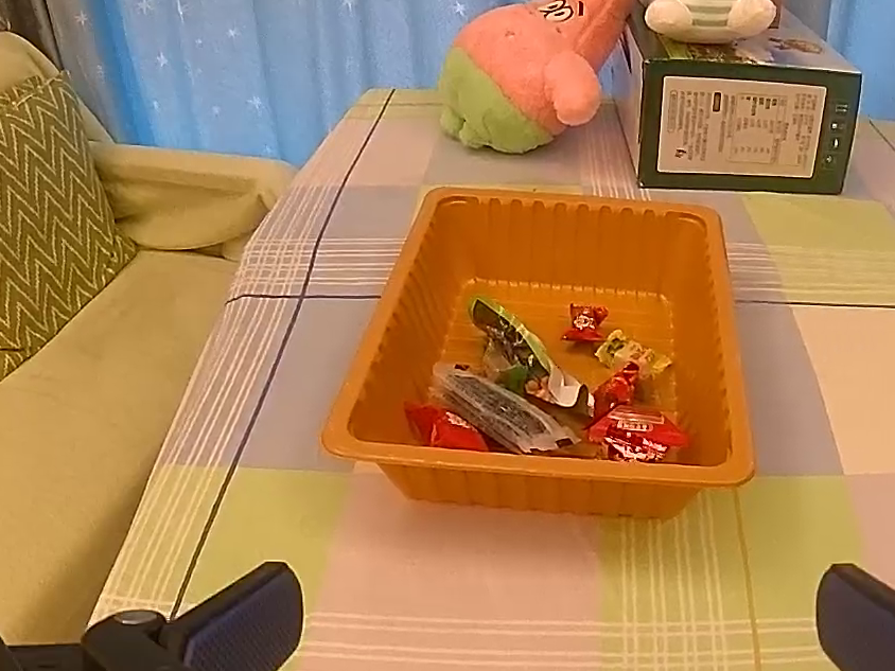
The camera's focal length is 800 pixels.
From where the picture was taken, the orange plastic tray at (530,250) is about 58.9 centimetres away.
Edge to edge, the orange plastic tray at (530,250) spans 21.5 centimetres.
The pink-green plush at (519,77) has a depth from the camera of 71.2 centimetres.
